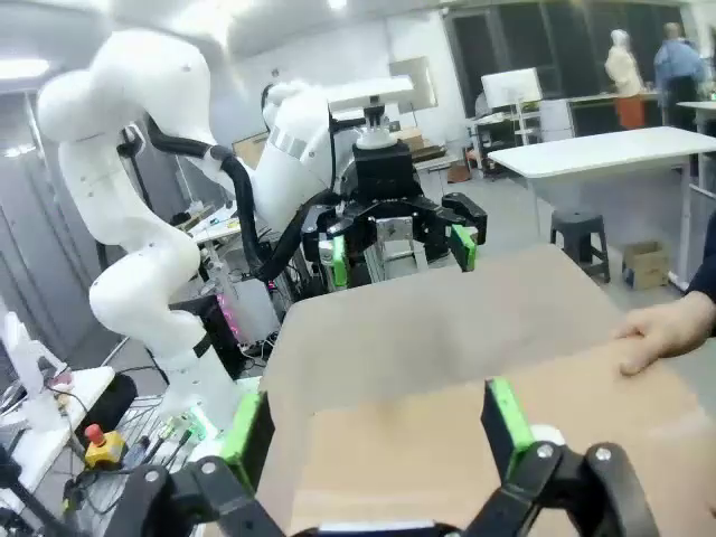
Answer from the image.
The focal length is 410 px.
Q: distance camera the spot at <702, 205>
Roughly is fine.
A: 267cm
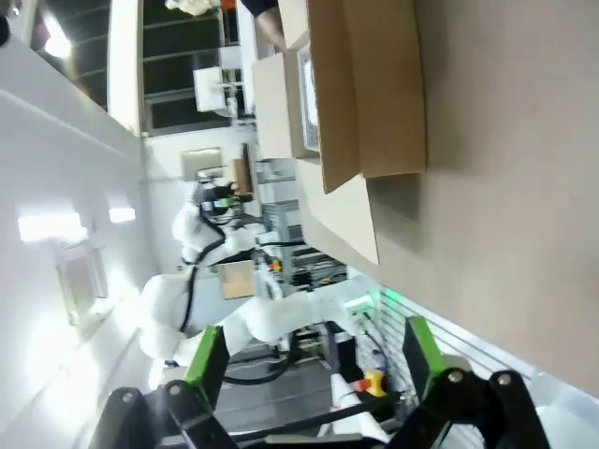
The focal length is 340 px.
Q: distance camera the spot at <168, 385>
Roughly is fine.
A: 11cm
